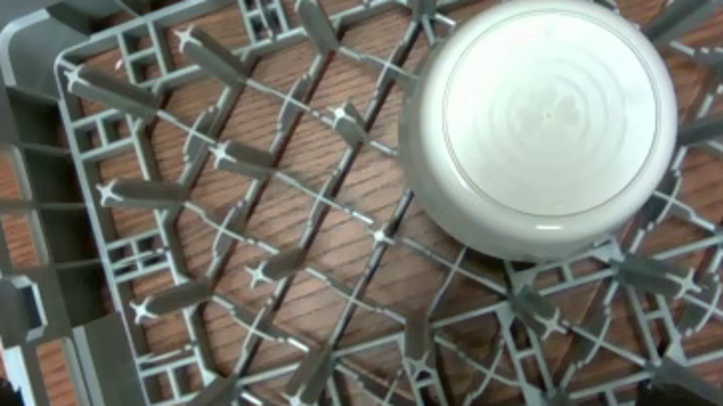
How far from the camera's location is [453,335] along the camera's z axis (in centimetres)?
33.7

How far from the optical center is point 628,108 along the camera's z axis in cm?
24.9

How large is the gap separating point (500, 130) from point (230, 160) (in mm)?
149

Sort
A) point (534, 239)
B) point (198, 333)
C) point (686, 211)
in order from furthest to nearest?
point (198, 333)
point (686, 211)
point (534, 239)

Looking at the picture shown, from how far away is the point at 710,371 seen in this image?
324 mm

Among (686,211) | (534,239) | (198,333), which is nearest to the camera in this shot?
(534,239)

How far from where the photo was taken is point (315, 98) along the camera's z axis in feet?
1.151

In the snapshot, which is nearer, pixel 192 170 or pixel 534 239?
pixel 534 239

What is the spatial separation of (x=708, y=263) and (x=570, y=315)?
0.070 meters

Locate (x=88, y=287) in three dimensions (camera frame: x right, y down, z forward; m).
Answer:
(-0.143, 0.044, 0.332)

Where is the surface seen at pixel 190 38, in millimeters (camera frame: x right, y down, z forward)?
(-82, -78, 301)

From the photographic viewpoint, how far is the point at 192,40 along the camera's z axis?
0.302 meters

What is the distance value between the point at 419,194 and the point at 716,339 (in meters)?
0.166

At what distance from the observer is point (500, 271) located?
33.4 cm

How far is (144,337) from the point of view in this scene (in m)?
0.350

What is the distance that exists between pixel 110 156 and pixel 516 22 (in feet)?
0.749

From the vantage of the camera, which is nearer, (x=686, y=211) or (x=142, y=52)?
(x=686, y=211)

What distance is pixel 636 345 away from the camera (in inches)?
12.90

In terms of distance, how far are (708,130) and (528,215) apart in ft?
0.435

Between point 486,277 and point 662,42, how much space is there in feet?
0.481

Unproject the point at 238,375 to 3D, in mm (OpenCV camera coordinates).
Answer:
(-66, 91, 343)

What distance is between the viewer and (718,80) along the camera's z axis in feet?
1.073
